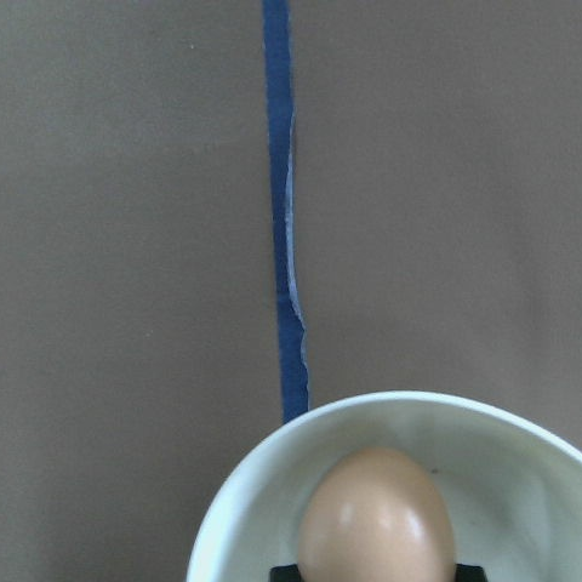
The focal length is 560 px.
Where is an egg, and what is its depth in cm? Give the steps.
Position in the image: (376, 521)
Edges: (304, 514), (446, 514)
Size in pixels = 446 - 304 = 142 px
Actual size: about 3.9 cm
Distance from the camera = focal length * actual size / size in pixels = 560 * 3.9 / 142 = 15.4 cm
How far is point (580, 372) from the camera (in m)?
0.168
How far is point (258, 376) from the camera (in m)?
0.196
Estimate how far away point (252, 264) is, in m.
0.198
